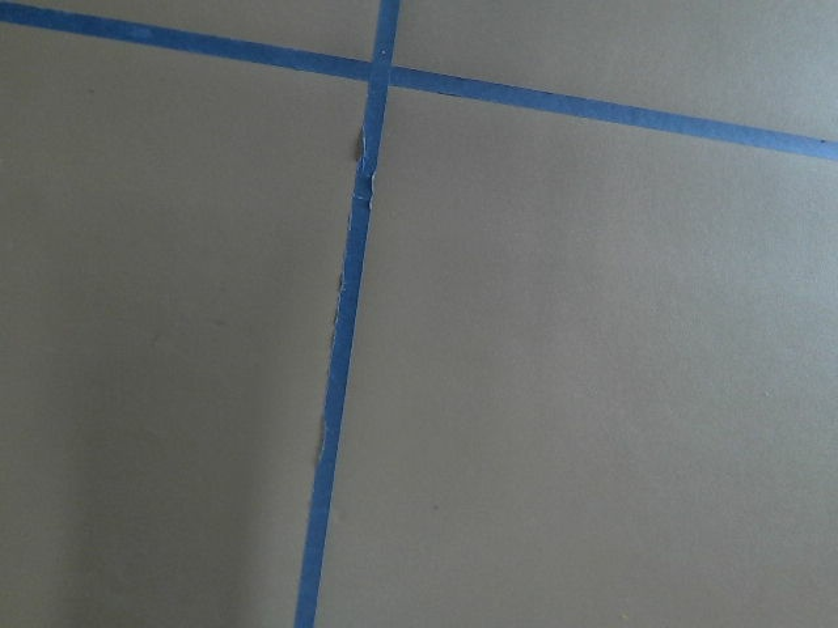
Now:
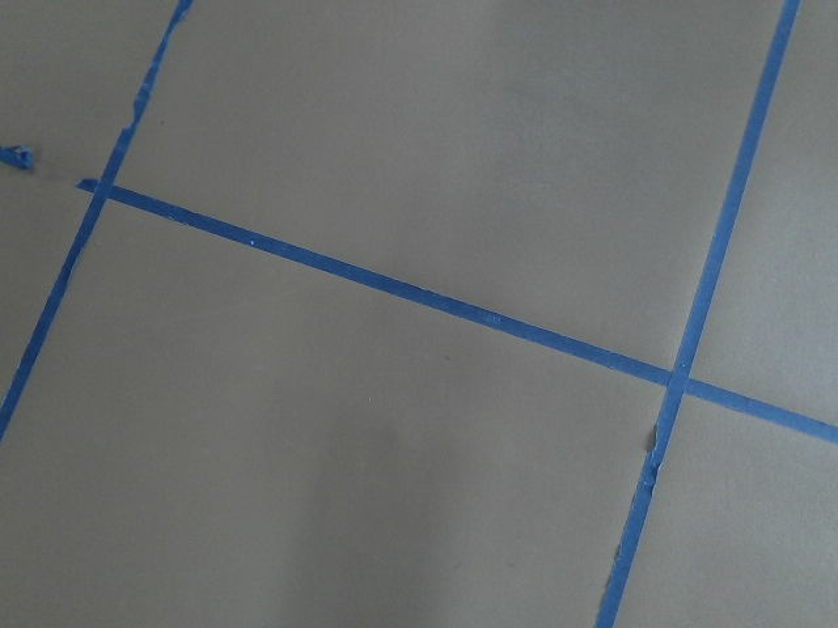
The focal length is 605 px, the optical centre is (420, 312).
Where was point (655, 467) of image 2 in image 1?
[368, 178]
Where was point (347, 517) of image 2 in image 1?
[5, 310]
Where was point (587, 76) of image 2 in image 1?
out of view
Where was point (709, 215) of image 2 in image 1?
out of view
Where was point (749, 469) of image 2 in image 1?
[474, 159]
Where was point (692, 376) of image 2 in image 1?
[395, 63]
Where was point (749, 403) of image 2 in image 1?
[464, 85]
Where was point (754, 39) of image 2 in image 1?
out of view
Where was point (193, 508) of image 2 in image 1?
out of view
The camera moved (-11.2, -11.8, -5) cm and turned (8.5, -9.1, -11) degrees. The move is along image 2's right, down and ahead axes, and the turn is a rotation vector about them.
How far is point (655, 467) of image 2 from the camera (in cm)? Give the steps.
Same point in image 1: (368, 178)
Lens distortion: small
Corrected for the turn = (368, 178) rotated by (-8.5, 9.1, 11) degrees = (481, 271)
Shift in y = 271 − 467 = -196 px
Pixels from centre = 271 − 312 = -41 px
Depth = (focal length × move down − pixels from centre × move ahead) ÷ shift = (605 × (-11.8) − (-41) × (-5)) ÷ (-196) = (-7139 − 205) ÷ (-196) = -7344 ÷ (-196) = 37.5 cm
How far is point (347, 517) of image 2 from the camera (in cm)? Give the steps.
Same point in image 1: (5, 310)
Lens distortion: small
Corrected for the turn = (5, 310) rotated by (-8.5, 9.1, 11) degrees = (132, 332)
Shift in x = 132 − 347 = -215 px
Pixels from centre = 132 − 420 = -288 px
Depth = (focal length × move right − pixels from centre × move ahead) ÷ shift = (605 × (-11.2) − (-288) × (-5)) ÷ (-215) = (-6776 − 1440) ÷ (-215) = -8216 ÷ (-215) = 38.2 cm
